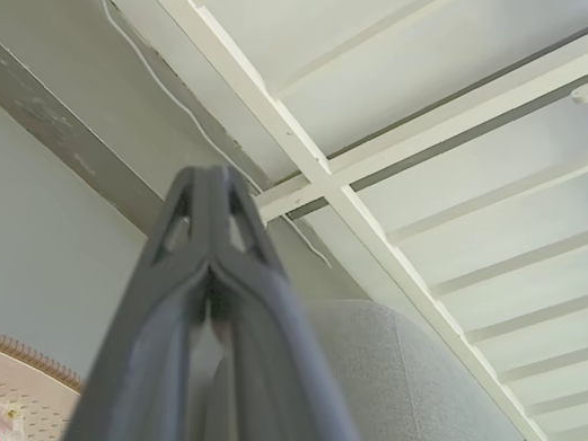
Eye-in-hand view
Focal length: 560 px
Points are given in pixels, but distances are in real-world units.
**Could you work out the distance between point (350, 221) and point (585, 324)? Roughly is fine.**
65 centimetres

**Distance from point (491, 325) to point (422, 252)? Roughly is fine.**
27 centimetres

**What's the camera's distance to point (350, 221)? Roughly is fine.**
103 centimetres

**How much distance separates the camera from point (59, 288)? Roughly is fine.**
65 centimetres

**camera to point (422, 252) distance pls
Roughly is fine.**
122 centimetres

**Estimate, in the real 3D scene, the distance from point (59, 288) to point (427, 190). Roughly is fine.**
83 centimetres

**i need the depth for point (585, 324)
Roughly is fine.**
135 centimetres

